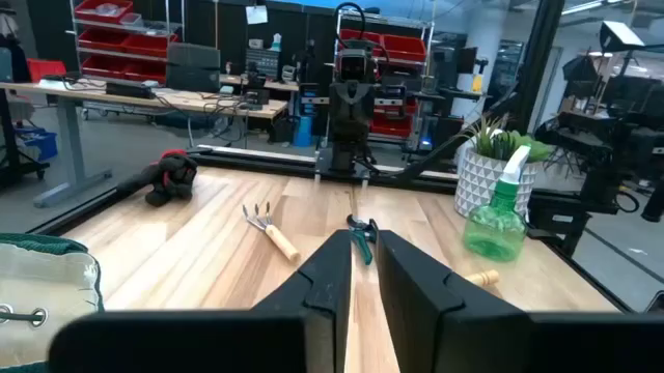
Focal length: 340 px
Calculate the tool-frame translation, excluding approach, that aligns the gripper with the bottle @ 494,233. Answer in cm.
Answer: right by 22.2 centimeters, down by 17.2 centimeters
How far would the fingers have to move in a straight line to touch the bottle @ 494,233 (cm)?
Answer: about 44.3 centimeters
